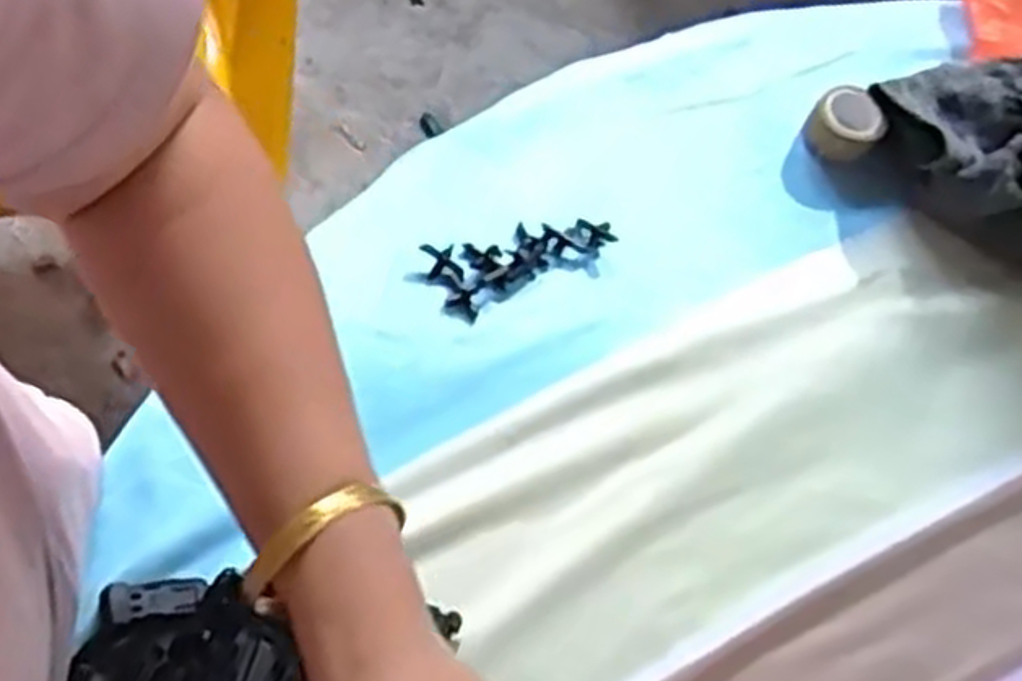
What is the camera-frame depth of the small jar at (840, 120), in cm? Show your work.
Opposite edges: (804, 124), (888, 124)
Real span parallel to the image plane ~ 4.6 cm
Span in pixels = 888 - 804 = 84 px
Focal length ~ 1140 px
Distance = focal length * real span / span in pixels = 1140 * 4.6 / 84 = 62.4 cm
